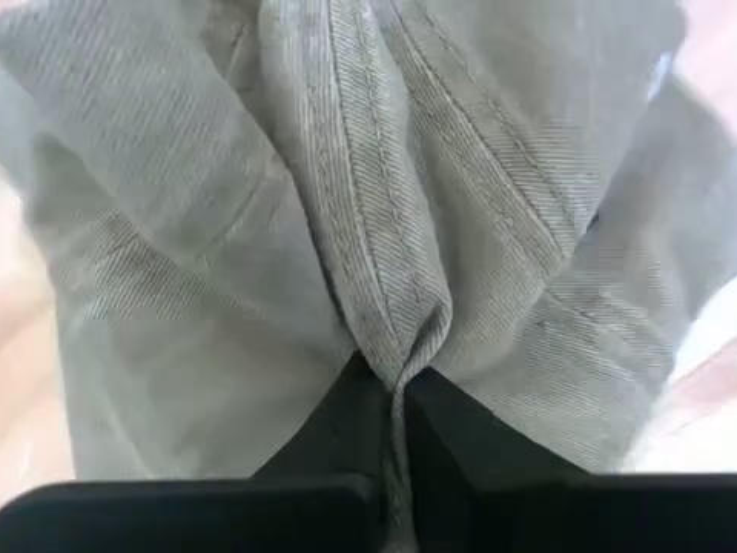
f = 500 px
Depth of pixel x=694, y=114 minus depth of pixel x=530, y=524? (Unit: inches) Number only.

3.2

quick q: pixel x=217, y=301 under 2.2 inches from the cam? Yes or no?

No.

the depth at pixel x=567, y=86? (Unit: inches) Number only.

4.4

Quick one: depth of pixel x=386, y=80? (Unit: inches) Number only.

4.1

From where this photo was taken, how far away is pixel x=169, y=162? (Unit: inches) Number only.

3.9

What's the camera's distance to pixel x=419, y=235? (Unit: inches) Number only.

4.1

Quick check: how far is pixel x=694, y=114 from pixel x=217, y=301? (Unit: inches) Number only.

4.9

